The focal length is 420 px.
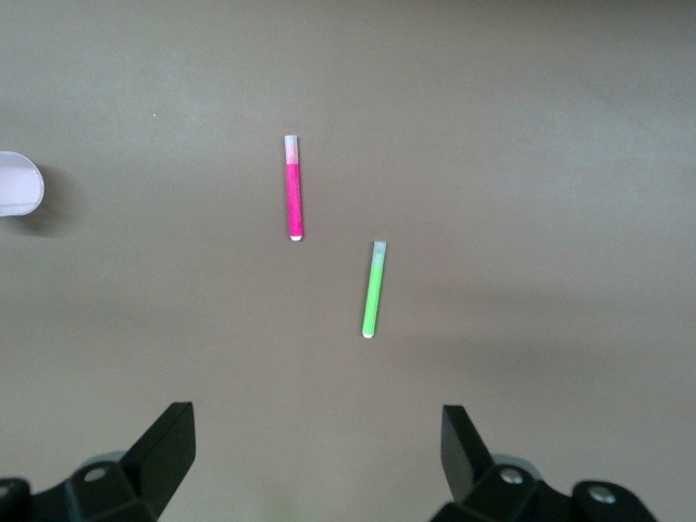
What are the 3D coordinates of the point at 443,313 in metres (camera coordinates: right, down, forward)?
(0.127, 0.070, 0.577)

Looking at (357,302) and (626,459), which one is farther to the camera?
(626,459)

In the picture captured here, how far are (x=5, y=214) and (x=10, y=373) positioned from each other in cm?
24.7

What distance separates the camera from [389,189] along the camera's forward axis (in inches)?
21.51

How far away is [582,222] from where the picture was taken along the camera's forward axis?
55.4 cm

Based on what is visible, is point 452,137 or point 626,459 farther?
point 626,459

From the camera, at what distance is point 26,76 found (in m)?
0.521

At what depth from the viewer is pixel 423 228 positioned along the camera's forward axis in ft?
1.823

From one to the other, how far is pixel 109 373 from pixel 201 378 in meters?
0.132

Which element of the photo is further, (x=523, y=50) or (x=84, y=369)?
(x=84, y=369)

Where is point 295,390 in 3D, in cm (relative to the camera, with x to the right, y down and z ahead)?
(-7.9, 18.2, 59.8)

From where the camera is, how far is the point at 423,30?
0.511m

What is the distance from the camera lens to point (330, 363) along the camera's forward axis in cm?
59.0

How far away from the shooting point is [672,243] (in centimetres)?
55.9

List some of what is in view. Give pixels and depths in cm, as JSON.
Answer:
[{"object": "magenta", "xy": [291, 187], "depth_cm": 54.0}]

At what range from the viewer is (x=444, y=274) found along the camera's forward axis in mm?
567

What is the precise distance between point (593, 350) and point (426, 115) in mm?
398

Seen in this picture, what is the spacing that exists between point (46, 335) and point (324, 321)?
39.0cm
